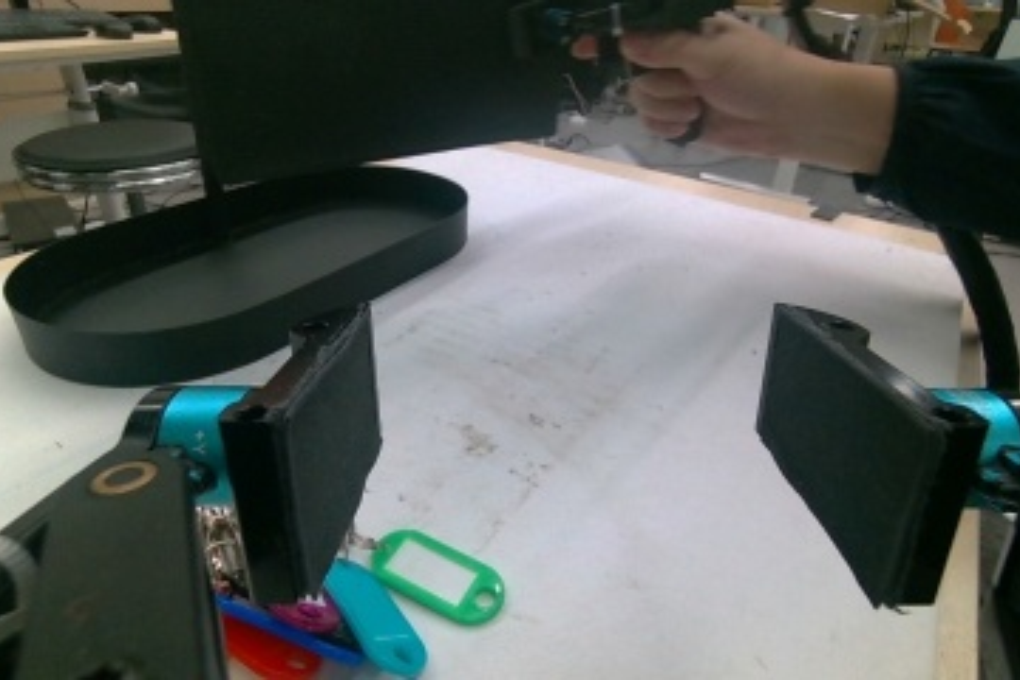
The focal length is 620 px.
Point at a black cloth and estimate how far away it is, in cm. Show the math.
Pixel: (1001, 157)
Edges: (983, 231), (1008, 60)
Apparent size = sqrt((1008 - 983)^2 + (231 - 60)^2) = 173 px
Real size: about 9.6 cm
Depth = focal length * real size / apparent size = 620 * 9.6 / 173 = 34.4 cm
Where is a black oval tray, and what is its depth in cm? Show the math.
Pixel: (162, 298)
Edges: (25, 336), (467, 214)
Apparent size = sqrt((467 - 25)^2 + (336 - 214)^2) = 459 px
Real size: about 25.6 cm
Depth = focal length * real size / apparent size = 620 * 25.6 / 459 = 34.6 cm
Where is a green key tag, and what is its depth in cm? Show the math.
Pixel: (426, 570)
Edges: (379, 547), (500, 608)
Apparent size = sqrt((500 - 379)^2 + (608 - 547)^2) = 136 px
Real size: about 4.7 cm
Depth = focal length * real size / apparent size = 620 * 4.7 / 136 = 21.4 cm
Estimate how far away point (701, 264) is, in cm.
44.0
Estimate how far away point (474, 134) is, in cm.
33.0
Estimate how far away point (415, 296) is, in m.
0.381
